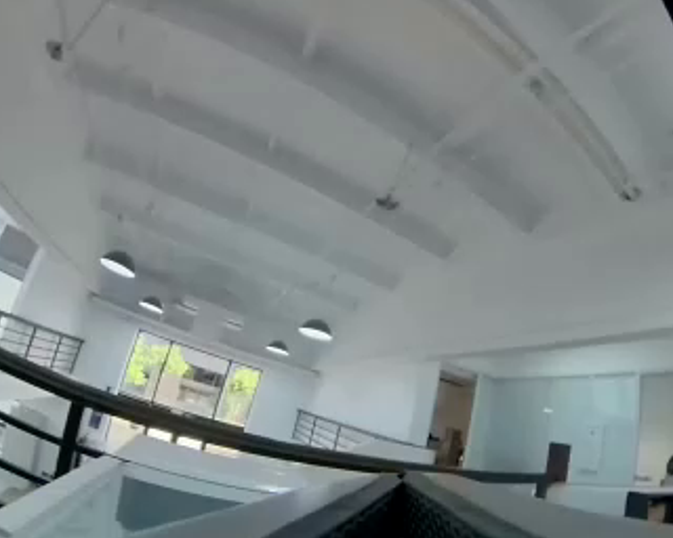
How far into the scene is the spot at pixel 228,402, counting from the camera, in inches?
Approximately 266 in.
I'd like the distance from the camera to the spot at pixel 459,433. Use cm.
Approximately 344 cm.
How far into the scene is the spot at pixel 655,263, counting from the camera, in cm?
Approximately 188 cm.
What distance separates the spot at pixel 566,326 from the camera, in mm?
Approximately 2453 mm.
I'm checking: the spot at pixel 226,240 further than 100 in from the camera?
Yes.
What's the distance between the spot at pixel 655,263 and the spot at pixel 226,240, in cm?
Approximately 637 cm.
